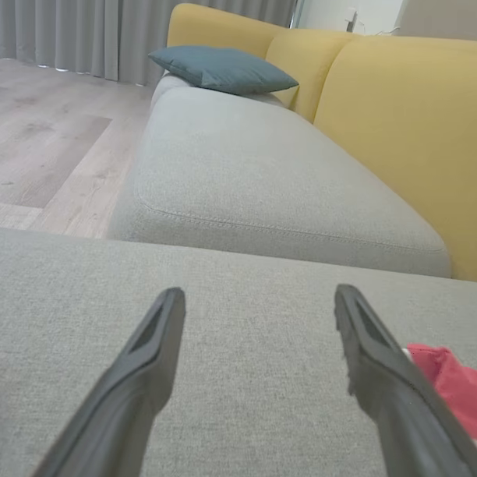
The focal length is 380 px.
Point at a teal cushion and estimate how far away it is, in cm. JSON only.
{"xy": [224, 70], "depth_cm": 147.0}
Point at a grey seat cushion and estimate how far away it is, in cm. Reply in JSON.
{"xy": [33, 300], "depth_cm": 25.6}
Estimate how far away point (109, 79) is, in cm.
320.8
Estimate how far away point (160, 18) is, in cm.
307.8
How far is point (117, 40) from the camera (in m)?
3.071
